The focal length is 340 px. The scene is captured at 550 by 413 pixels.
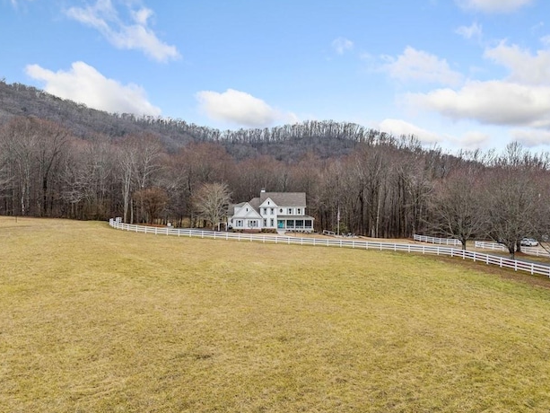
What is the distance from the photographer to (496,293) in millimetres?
18713

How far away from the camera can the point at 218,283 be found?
18.3m

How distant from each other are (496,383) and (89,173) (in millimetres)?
60255

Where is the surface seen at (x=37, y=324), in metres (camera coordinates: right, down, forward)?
(-8.55, 4.24, 12.08)

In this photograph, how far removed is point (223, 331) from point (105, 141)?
72423mm

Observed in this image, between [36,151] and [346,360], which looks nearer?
[346,360]

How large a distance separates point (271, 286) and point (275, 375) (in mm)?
8812

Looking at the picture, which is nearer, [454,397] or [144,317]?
[454,397]

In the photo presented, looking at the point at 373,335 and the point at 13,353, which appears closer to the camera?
the point at 13,353

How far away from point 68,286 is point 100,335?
20.9 feet

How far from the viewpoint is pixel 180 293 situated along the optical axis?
54.0 ft

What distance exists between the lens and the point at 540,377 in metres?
9.68

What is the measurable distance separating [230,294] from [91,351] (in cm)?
717

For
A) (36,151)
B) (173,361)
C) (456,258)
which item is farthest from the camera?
(36,151)

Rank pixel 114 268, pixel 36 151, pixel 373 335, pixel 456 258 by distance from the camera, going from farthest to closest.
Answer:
1. pixel 36 151
2. pixel 456 258
3. pixel 114 268
4. pixel 373 335

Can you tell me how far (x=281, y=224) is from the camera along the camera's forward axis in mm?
54798

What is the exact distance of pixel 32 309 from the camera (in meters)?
13.4

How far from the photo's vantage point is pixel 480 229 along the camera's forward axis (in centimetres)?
3413

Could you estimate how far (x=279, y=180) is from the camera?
74034 mm

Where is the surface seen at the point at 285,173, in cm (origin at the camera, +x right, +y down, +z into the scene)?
(242, -734, 7528)

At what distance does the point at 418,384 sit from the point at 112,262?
1834 centimetres

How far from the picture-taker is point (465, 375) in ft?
31.6

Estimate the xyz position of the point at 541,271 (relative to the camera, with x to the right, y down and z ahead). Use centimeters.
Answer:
(1812, 442, 2286)
